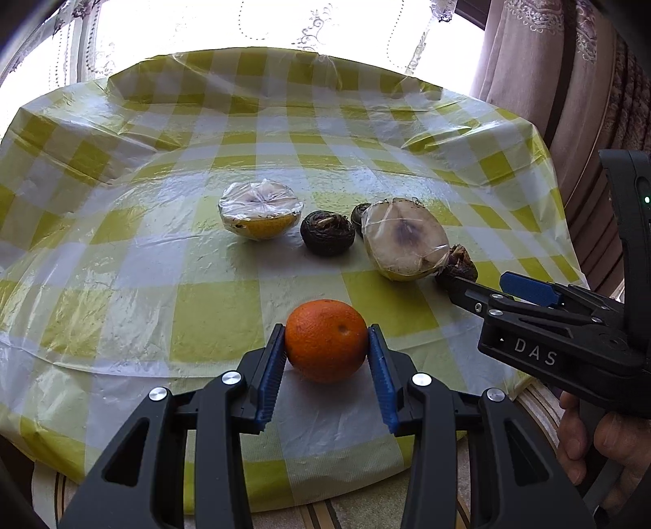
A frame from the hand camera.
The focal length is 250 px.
1. Which is farther away in this picture, the orange or the counter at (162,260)?
[1] the orange
[2] the counter
2
2. Work out how far the orange at (325,339) is from the counter.
[1] 14 centimetres
[2] 29 centimetres
1
3. How wide is the orange where the fingers would close on it?
[1] 2 centimetres
[2] 4 centimetres
[3] 11 centimetres
[4] 6 centimetres
2
